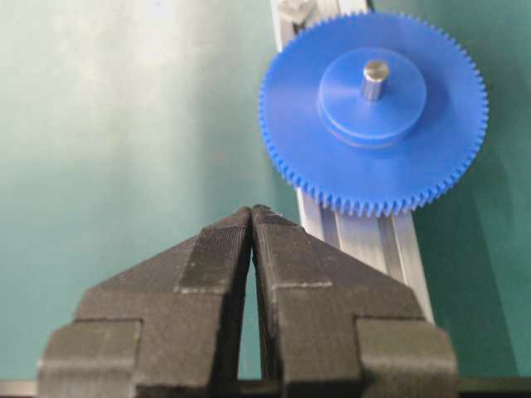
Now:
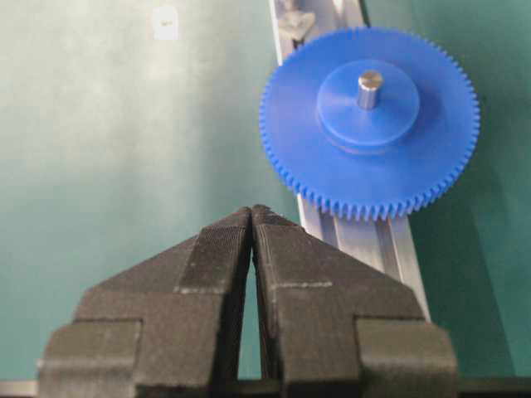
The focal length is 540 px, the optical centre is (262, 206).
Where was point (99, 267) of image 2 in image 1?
[91, 261]
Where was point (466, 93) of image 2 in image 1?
[475, 84]
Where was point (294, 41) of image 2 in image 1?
[294, 25]
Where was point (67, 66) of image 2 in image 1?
[56, 49]
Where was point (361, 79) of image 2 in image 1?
[366, 69]
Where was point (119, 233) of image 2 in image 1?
[112, 226]
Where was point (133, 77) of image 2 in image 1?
[125, 61]
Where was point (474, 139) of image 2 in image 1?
[482, 133]
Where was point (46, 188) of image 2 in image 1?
[36, 178]
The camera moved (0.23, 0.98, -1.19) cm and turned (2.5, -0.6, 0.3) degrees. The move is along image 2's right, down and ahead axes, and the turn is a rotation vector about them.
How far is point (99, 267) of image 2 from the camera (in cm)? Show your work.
In image 1: (91, 261)
Lens distortion: small
With the camera's turn undone = (91, 261) rotated by (-2.5, 0.6, -0.3) degrees = (97, 286)
Shift in y = 286 - 267 = 19 px
Pixels from centre = 286 - 206 = 80 px
Depth = (focal length * move down - pixels from centre * move ahead) / shift = (540 * 0.98 - 80 * (-1.19)) / 19 = (529.2 - (-95.2)) / 19 = 624.4 / 19 = 32.9 cm
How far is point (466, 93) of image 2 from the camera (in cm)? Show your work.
In image 1: (475, 84)
Lens distortion: small
With the camera's turn undone = (475, 84) rotated by (-2.5, 0.6, -0.3) degrees = (479, 107)
Shift in y = 107 - 93 = 14 px
Pixels from centre = 107 - 206 = -99 px
Depth = (focal length * move down - pixels from centre * move ahead) / shift = (540 * 0.98 - (-99) * (-1.19)) / 14 = (529.2 - 117.81) / 14 = 411.39 / 14 = 29.4 cm
